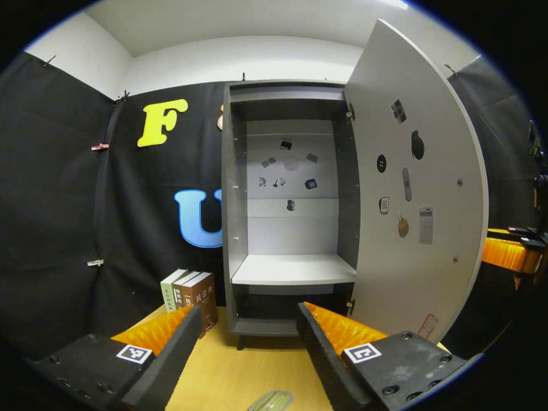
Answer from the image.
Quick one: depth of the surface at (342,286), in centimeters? 61.9 centimeters
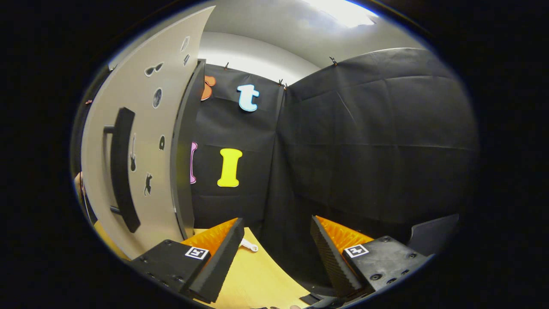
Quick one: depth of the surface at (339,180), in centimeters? 61.0 centimeters
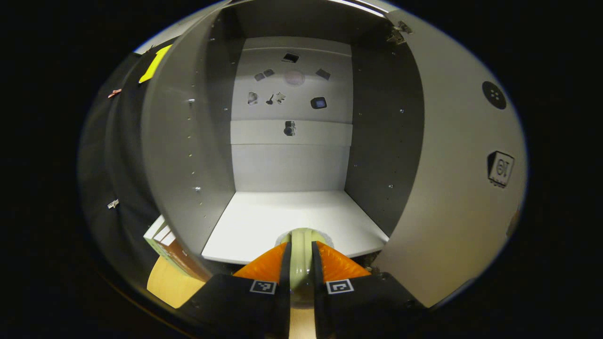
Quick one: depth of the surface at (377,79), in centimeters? 25.3 centimeters
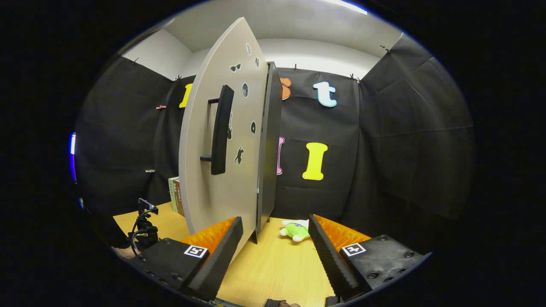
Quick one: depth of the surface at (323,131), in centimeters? 91.7 centimeters
